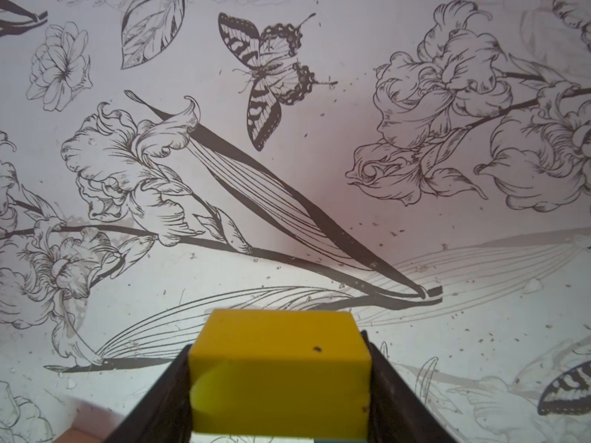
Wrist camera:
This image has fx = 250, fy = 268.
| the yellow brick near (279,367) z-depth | 8.2cm |
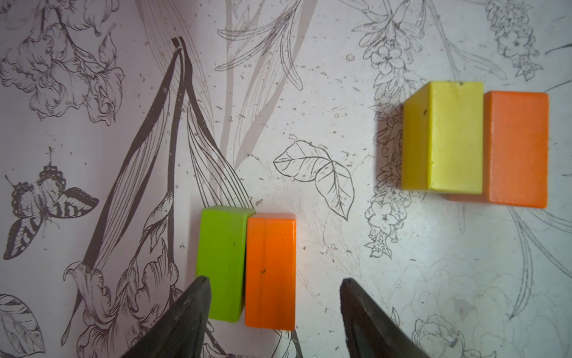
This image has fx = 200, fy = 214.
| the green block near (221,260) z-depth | 12.3cm |
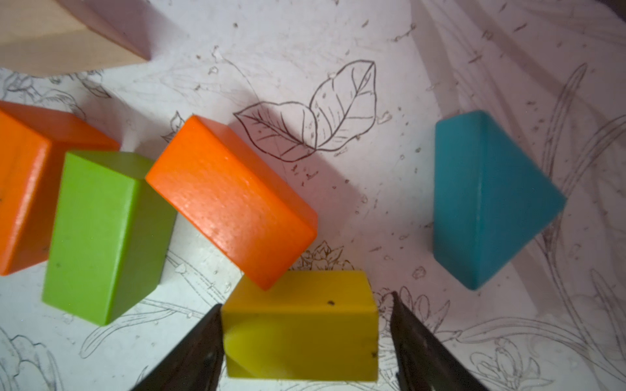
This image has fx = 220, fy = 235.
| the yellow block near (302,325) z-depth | 8.2cm |
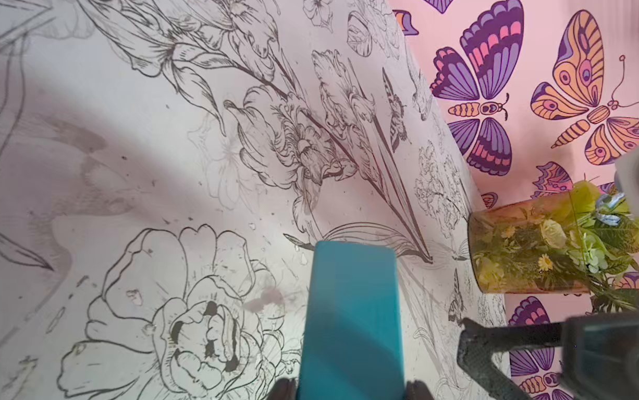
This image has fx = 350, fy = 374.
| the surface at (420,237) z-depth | 41.8cm |
